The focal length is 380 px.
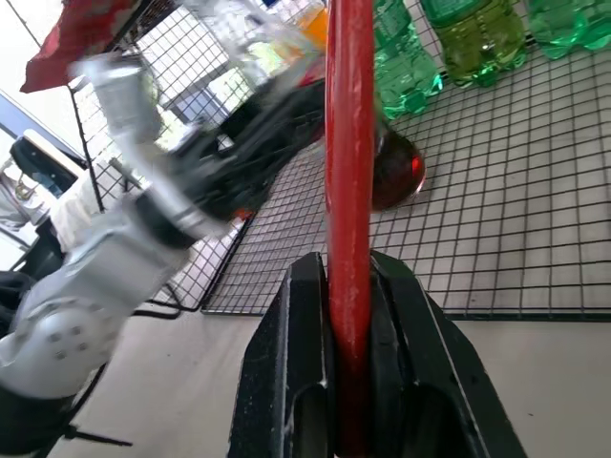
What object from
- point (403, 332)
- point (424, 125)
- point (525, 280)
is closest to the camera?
point (403, 332)

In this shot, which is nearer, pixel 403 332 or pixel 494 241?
pixel 403 332

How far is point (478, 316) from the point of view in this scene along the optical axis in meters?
0.194

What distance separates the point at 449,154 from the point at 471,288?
126mm

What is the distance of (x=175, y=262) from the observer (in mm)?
221

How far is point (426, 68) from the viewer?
12.48 inches

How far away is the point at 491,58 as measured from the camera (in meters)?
0.284

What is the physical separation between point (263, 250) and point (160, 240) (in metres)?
0.155

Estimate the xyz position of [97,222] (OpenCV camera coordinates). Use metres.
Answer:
(-0.117, -0.004, 0.214)

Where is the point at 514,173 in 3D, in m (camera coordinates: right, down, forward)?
(0.137, -0.036, 0.240)

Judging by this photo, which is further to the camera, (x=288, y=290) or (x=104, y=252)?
(x=104, y=252)

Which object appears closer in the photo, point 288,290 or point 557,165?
point 288,290

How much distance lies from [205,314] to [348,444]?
1.022 feet

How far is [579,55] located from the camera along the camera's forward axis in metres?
0.270

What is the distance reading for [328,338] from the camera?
0.213 feet

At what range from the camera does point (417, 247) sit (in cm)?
24.6

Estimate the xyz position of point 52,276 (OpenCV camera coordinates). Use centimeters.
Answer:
(-14.1, 2.6, 21.0)

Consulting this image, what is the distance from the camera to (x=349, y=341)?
2.53 inches

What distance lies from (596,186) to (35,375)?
1.038ft

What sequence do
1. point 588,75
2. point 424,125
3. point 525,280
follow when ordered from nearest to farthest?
point 525,280, point 588,75, point 424,125

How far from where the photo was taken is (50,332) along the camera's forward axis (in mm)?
192

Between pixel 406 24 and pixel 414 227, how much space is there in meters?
0.168

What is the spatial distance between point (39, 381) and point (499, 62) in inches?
14.55
